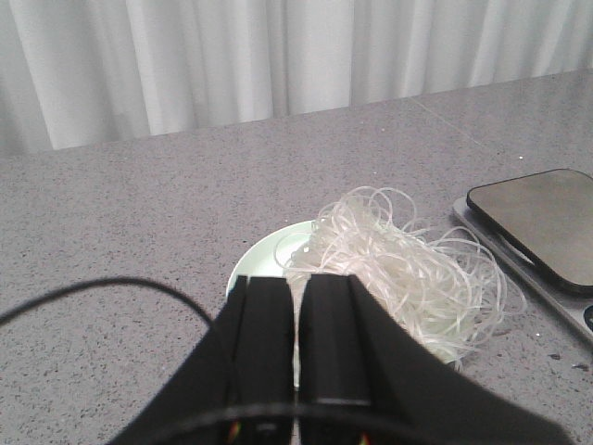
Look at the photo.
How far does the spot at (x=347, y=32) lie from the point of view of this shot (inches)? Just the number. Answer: 25.4
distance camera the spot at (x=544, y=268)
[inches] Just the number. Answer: 13.6
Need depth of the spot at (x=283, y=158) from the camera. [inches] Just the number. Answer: 22.6
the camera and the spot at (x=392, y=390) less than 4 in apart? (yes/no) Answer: Yes
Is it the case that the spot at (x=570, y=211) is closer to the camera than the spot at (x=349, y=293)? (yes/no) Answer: No
